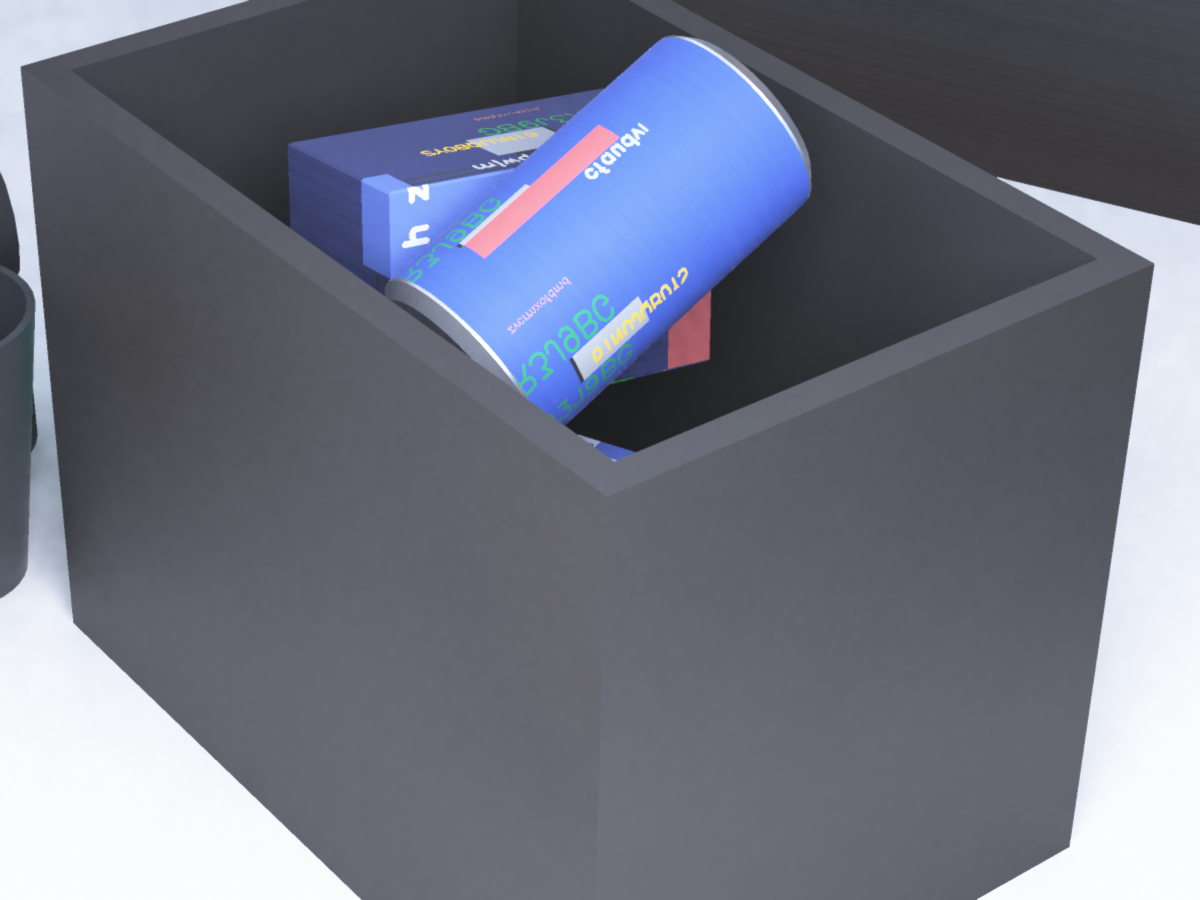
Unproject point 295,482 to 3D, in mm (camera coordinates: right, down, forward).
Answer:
(-90, 10, 872)

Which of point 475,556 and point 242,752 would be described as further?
point 242,752

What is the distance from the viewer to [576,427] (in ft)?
3.599

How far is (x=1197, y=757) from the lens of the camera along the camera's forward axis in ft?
3.287

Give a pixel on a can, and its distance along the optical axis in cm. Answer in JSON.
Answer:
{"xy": [613, 226], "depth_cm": 84.2}

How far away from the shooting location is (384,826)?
2.956 feet

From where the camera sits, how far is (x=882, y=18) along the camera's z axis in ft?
4.675

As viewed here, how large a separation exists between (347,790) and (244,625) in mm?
64

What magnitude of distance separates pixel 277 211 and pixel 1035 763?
31.8 cm

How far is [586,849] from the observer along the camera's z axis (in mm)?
804

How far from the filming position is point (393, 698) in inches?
34.14

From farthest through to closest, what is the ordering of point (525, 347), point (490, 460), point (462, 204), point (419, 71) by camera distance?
point (419, 71) > point (462, 204) > point (525, 347) > point (490, 460)

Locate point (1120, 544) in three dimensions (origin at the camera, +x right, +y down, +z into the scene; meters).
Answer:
(0.196, 0.036, 1.107)

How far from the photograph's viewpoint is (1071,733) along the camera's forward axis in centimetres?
92.9

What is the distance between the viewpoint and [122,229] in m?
0.909

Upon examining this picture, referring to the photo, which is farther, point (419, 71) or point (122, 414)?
point (419, 71)

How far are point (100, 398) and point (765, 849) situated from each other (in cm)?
27.6

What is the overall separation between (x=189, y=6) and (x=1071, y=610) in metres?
0.738
